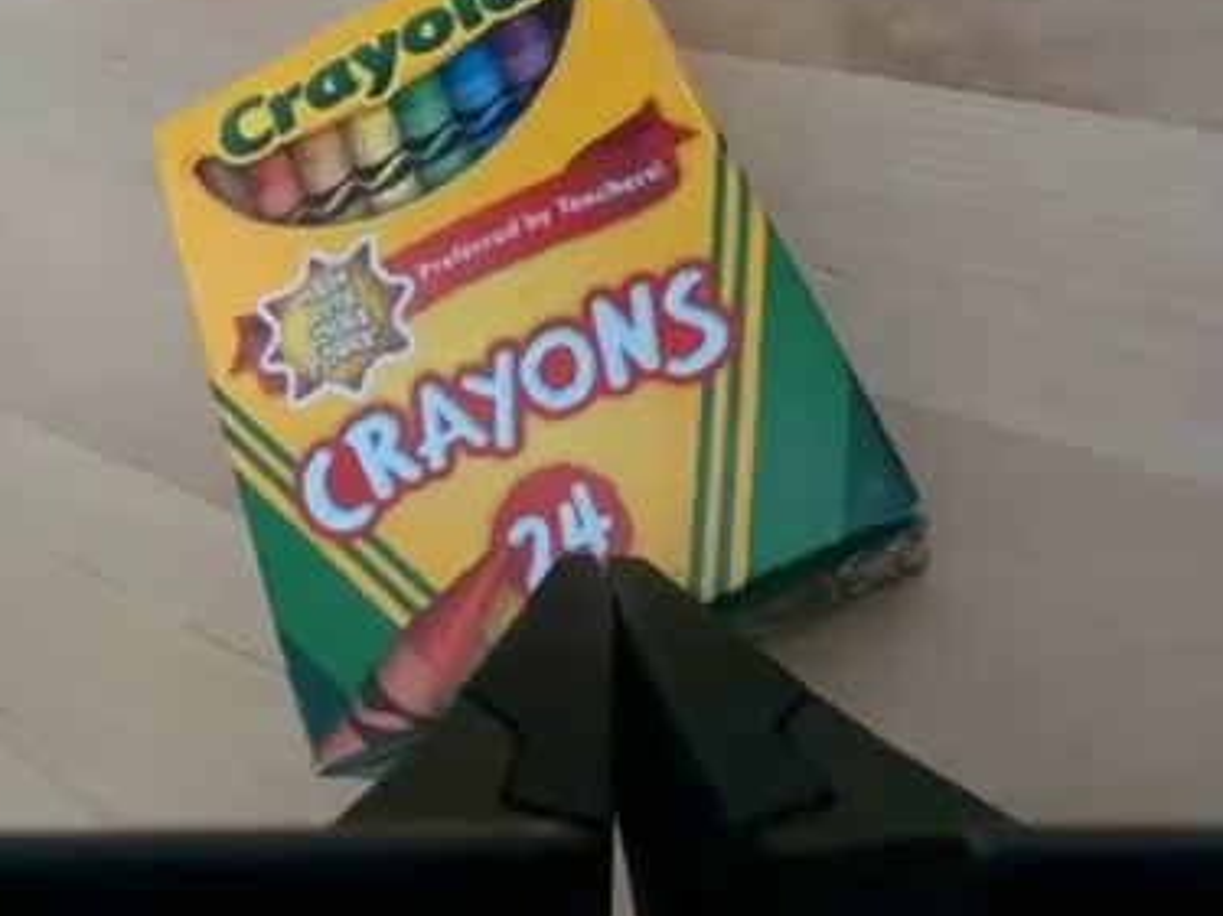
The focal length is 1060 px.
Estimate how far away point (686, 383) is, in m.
0.115
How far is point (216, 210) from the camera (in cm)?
14.6
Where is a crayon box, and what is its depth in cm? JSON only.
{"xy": [529, 369], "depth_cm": 12.2}
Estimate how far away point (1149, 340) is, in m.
0.128
